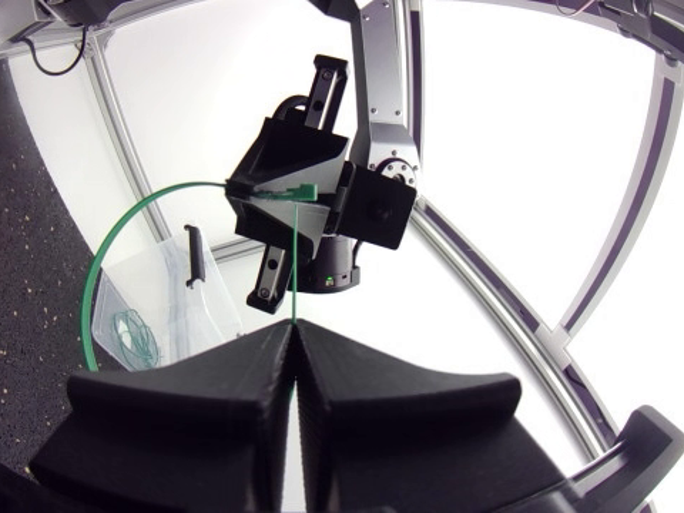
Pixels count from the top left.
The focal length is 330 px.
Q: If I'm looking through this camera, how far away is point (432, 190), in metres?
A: roughly 0.949 m
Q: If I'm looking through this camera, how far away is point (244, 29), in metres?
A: roughly 0.581 m
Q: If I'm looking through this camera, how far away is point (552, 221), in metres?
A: roughly 0.569 m
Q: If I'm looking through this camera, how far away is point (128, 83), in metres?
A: roughly 0.540 m
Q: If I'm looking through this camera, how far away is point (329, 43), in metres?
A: roughly 0.680 m
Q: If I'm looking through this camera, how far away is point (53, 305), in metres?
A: roughly 0.255 m
